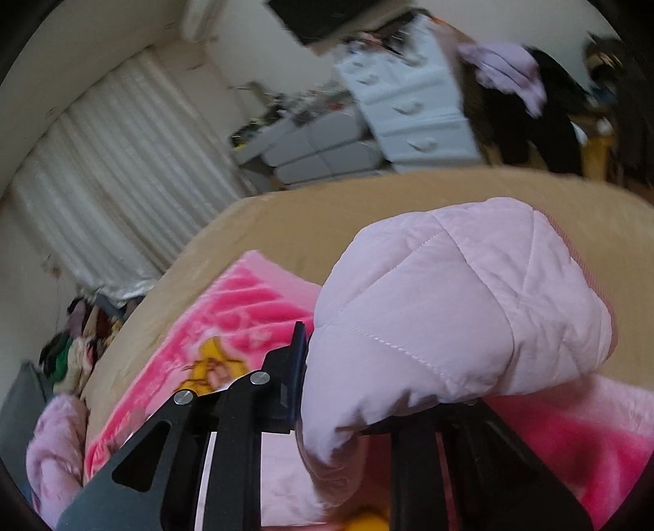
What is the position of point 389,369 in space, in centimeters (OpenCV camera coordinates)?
(1.7, 2.7, 6.2)

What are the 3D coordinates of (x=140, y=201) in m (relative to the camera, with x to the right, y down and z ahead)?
(-1.839, -0.664, 1.940)

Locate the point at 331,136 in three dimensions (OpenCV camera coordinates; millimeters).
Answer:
(37, -772, 1326)

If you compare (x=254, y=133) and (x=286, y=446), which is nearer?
(x=286, y=446)

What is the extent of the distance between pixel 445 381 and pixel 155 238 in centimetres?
270.5

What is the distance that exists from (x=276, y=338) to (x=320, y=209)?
34.3 centimetres

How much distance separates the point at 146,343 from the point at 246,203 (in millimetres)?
792

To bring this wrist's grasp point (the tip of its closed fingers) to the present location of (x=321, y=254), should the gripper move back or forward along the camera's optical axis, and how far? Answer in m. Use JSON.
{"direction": "forward", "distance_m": 0.294}

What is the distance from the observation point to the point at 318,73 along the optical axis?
1.38 m

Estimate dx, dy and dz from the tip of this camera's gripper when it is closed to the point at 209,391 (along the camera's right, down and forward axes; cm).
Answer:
(-18.4, 15.8, 20.5)

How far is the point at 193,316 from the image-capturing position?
525mm

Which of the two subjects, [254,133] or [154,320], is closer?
[154,320]

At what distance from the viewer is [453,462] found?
49 millimetres

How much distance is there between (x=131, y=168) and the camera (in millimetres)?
1801

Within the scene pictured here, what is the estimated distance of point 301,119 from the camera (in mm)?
1767

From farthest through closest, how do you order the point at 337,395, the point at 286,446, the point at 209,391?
the point at 209,391, the point at 286,446, the point at 337,395

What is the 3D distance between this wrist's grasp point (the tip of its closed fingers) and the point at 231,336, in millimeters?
294

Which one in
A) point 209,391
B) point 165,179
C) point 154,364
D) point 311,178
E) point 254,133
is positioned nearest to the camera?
point 209,391

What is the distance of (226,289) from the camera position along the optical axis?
20.38 inches

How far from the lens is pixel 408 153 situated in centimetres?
112.3

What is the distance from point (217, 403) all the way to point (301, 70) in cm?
207.5

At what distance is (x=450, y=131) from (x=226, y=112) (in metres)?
2.47

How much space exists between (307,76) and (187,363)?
1.94 m

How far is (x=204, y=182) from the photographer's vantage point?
2324 mm

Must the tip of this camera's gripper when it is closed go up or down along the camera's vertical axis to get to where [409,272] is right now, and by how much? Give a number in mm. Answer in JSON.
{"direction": "up", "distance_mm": 35}

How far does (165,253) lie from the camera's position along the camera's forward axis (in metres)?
2.19

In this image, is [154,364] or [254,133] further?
[254,133]
